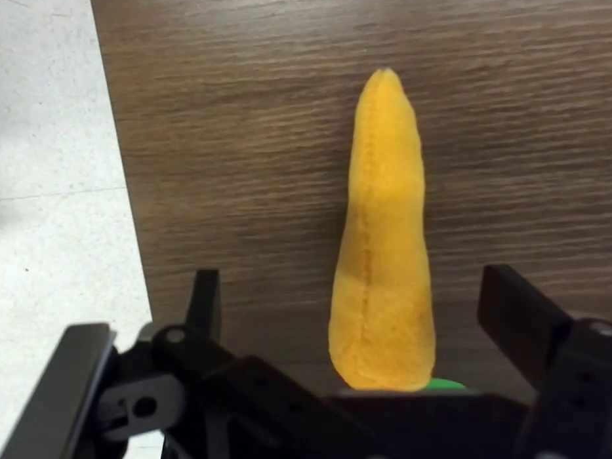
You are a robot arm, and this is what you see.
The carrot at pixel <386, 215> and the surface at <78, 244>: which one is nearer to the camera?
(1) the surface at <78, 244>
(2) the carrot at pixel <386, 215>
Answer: (2)
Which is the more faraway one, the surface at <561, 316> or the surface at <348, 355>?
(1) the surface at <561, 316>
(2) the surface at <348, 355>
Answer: (2)
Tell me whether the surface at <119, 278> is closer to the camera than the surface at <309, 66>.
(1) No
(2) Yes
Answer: (1)
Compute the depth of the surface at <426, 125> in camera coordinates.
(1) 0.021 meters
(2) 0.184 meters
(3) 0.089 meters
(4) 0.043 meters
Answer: (2)
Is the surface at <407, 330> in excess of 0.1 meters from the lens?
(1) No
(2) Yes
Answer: (2)
